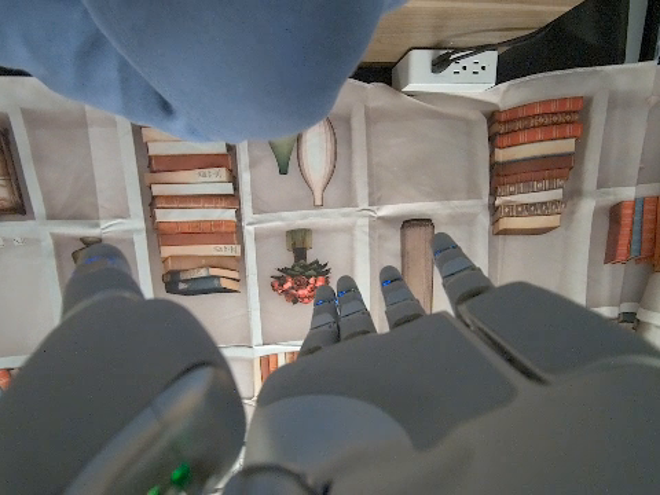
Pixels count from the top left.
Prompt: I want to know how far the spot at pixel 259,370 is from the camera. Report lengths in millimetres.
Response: 508 millimetres

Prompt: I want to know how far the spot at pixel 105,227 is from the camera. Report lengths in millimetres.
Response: 429 millimetres

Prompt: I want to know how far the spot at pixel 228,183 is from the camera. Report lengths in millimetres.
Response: 449 millimetres

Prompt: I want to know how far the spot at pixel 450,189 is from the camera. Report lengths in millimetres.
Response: 537 millimetres

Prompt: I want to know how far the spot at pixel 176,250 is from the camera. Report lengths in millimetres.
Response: 457 millimetres

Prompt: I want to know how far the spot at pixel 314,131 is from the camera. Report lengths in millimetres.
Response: 468 millimetres

